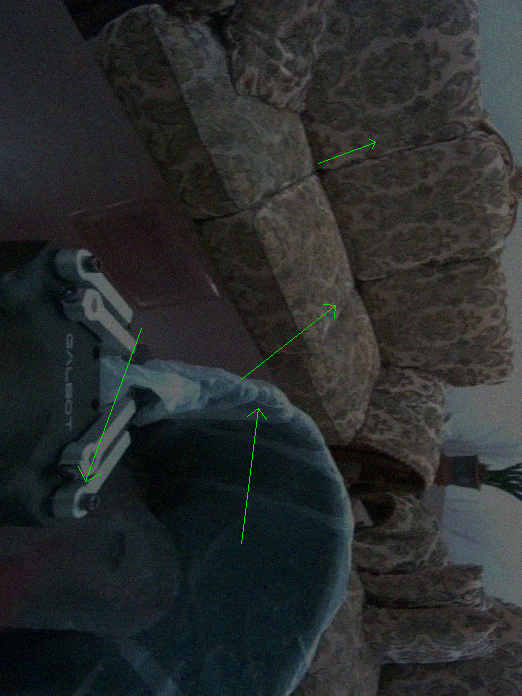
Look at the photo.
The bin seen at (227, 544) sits 0.27 m from the camera.
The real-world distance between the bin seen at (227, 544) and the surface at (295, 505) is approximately 0.05 m.
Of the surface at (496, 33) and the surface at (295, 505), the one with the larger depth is the surface at (496, 33).
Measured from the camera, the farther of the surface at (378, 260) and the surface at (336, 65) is the surface at (378, 260).
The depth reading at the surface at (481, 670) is 1.63 m.
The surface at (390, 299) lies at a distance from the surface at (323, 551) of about 1.70 m.
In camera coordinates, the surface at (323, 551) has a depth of 0.25 m.
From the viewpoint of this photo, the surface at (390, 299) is 1.83 m away.
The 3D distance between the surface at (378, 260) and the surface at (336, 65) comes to 0.78 m.
